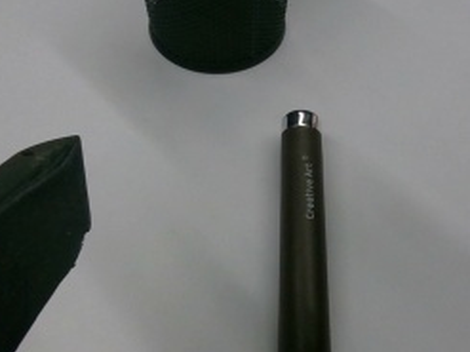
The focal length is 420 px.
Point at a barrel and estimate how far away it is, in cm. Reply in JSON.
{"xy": [303, 231], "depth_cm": 16.3}
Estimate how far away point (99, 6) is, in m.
0.265
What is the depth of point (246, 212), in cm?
18.6
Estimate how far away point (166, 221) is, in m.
0.183
